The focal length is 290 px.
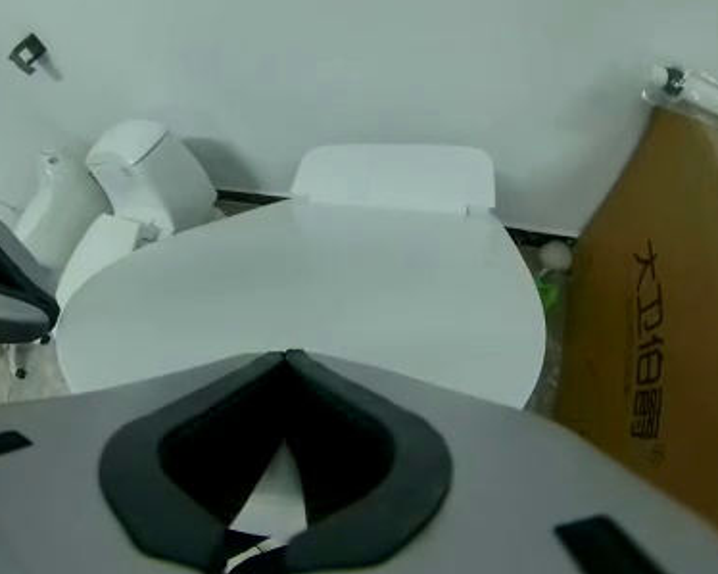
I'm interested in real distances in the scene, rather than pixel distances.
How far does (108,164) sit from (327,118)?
682 mm

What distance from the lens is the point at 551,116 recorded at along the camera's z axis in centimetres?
51.3

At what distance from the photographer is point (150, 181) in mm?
616

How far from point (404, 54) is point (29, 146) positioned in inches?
95.09

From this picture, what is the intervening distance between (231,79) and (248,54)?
0.113 meters

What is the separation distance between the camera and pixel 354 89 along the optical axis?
0.564m

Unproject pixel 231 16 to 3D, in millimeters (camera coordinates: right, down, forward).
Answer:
(-251, -575, 408)

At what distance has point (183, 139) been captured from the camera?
880mm

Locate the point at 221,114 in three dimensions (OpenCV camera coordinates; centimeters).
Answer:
(-41.3, -52.6, 71.9)

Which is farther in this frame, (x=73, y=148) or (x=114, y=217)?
(x=73, y=148)

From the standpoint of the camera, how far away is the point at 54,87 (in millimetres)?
664

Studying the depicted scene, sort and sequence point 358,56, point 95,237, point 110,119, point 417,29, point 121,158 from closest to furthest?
point 417,29 < point 358,56 < point 121,158 < point 95,237 < point 110,119

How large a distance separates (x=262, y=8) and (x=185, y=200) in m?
0.591

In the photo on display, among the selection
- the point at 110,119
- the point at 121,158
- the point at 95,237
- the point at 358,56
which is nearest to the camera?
the point at 358,56

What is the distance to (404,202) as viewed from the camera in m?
0.516

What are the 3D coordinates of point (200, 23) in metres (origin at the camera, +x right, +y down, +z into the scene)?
(-0.346, -0.603, 0.426)

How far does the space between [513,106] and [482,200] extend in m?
0.242

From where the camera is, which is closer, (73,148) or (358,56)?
(358,56)

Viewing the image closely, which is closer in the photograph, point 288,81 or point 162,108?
point 288,81

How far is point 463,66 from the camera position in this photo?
46.1cm

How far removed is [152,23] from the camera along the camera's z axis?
418 mm

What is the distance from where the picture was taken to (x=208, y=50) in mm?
498

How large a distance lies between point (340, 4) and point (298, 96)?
0.892ft
